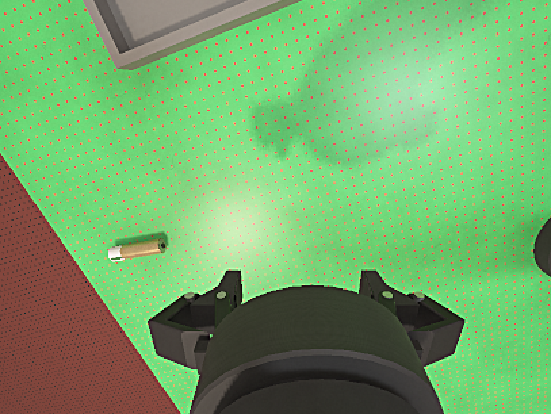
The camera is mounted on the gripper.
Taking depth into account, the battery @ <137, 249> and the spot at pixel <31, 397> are 241.3 centimeters apart.
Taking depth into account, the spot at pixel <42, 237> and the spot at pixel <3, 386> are 120.0 centimeters apart.
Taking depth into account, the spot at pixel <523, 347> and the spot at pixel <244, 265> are 32.1 centimeters apart.
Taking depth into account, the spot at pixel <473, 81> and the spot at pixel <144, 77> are 25.1 centimeters apart.
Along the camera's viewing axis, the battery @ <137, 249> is 26.8 centimeters out.
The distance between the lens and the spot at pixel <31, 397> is 185.1 centimeters.
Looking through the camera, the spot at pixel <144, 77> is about 22.6 centimeters away.
